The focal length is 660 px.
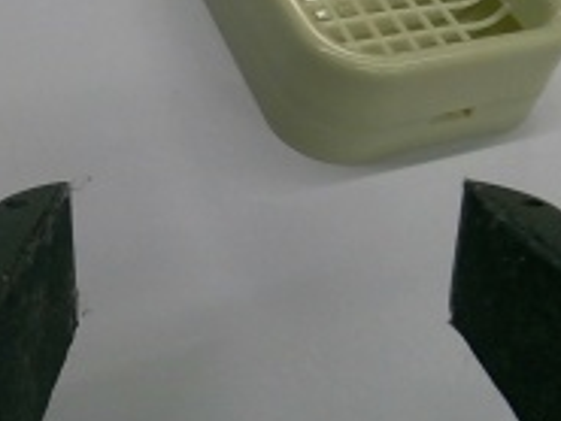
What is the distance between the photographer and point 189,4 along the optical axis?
8.06 inches

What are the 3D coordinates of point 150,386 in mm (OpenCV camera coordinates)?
(-27, 36, 134)

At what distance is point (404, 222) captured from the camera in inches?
6.78

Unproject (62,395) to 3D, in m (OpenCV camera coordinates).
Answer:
(-0.044, 0.037, 0.129)

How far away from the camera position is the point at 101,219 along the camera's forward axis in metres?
0.15

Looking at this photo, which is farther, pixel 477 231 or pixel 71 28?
pixel 71 28

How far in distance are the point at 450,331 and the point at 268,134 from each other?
0.222 ft

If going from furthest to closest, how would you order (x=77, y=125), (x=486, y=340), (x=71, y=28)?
(x=71, y=28), (x=77, y=125), (x=486, y=340)

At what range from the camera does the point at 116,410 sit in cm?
13.0

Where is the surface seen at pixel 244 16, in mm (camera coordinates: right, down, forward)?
(-10, -54, 181)

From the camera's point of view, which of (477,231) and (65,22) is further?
(65,22)

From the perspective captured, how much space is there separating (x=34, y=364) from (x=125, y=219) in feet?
0.26

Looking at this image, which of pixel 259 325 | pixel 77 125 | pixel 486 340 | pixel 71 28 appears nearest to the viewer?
pixel 486 340

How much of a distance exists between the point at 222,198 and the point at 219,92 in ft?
0.12

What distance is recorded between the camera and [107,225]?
153mm

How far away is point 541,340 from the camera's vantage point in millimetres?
86

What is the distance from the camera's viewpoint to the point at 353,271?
0.527 feet

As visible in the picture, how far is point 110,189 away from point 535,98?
0.394 ft

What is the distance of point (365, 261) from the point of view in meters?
0.16

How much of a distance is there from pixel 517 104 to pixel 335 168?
0.181 feet

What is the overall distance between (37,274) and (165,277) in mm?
69

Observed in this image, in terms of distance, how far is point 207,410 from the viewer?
134 mm

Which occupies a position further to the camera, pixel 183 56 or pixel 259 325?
pixel 183 56
